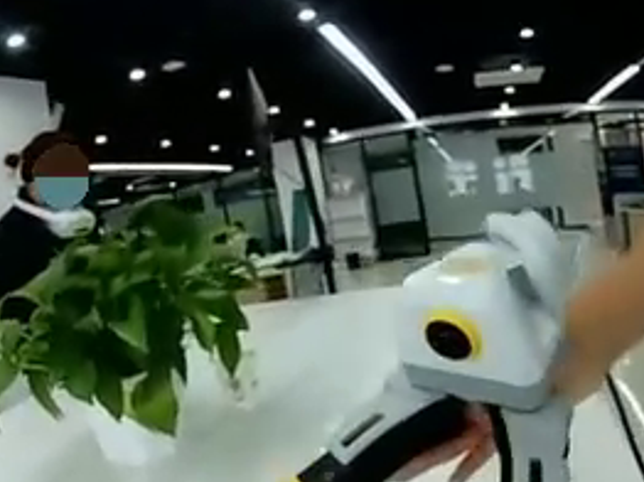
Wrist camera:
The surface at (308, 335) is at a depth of 1.24 meters.
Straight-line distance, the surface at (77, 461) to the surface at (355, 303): 1.03 meters.
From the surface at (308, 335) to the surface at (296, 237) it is 0.85 meters.
